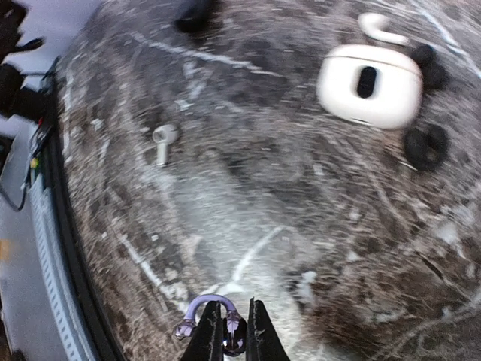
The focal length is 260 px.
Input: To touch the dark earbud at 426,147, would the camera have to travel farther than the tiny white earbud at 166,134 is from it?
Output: no
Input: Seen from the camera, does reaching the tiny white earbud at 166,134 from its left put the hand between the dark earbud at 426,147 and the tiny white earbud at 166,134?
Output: no
